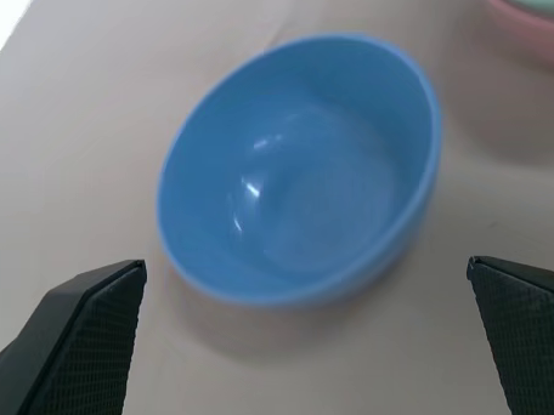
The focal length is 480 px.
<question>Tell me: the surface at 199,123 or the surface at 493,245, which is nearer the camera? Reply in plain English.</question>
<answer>The surface at 493,245.</answer>
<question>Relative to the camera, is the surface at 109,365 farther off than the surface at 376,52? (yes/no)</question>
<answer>No.</answer>
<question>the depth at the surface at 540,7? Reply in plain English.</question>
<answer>Close to 18.2 cm.</answer>
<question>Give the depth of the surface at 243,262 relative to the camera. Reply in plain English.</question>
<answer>Around 23.5 cm.</answer>
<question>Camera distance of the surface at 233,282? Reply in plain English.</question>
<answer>Roughly 21.4 cm.</answer>
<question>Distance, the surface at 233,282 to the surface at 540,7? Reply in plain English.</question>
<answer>Approximately 16.2 cm.</answer>
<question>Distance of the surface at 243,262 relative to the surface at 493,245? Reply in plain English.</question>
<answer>Somewhere around 11.3 cm.</answer>
